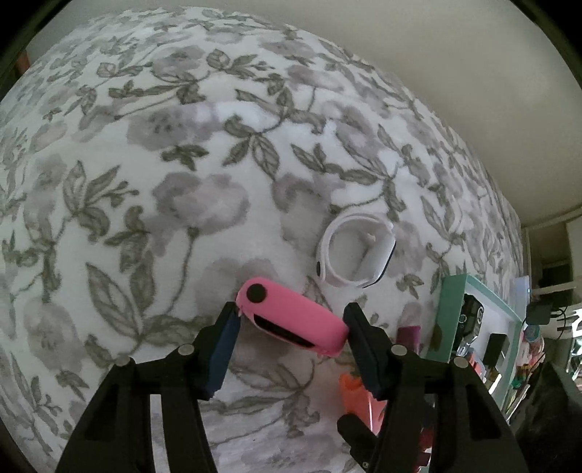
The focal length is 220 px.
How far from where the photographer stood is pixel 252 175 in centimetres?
15.1

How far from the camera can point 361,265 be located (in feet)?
0.515

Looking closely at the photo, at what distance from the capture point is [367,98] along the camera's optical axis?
21.3cm

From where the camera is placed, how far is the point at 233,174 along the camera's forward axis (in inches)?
5.77

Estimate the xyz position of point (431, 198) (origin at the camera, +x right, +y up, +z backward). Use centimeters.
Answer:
(15.3, 5.6, -20.4)

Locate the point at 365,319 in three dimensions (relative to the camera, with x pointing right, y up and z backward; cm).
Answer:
(3.6, -3.3, -9.9)

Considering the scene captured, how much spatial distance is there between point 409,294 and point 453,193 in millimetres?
163

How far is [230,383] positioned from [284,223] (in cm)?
11.2

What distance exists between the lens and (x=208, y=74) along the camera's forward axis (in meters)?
0.157

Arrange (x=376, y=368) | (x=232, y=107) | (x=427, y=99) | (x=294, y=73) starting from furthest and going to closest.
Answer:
1. (x=427, y=99)
2. (x=294, y=73)
3. (x=232, y=107)
4. (x=376, y=368)

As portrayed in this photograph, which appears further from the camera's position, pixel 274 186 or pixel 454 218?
pixel 454 218

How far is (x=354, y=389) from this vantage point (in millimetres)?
114

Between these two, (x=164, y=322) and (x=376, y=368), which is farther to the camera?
(x=164, y=322)

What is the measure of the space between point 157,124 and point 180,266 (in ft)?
0.371

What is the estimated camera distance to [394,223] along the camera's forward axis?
0.182 metres

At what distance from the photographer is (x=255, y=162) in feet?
0.502

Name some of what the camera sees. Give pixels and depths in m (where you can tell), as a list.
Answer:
- floral bedspread (146,182): 0.126 m
- pink watch band (295,317)

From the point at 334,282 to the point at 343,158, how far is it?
0.108m
